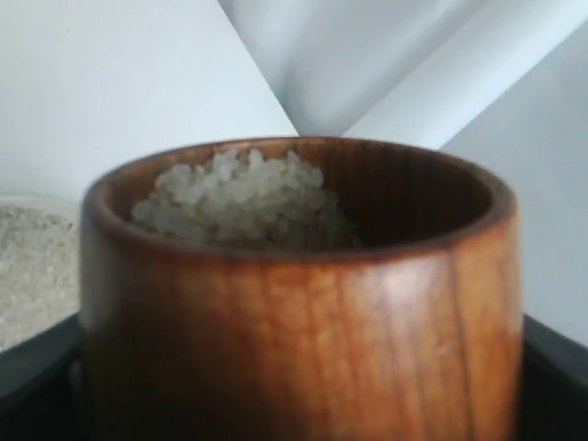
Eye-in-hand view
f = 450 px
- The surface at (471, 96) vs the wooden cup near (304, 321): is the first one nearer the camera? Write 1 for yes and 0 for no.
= 0
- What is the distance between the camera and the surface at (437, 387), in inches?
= 2.5
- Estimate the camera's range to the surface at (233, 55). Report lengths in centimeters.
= 54.3
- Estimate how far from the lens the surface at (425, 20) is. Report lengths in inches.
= 16.8
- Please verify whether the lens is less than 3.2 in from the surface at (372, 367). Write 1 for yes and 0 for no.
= 1
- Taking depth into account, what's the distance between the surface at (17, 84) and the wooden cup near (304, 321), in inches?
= 15.0
